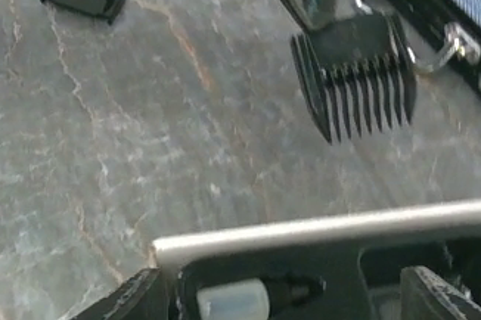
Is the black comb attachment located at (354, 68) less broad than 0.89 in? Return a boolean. false
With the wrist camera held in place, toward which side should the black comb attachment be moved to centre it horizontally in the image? left
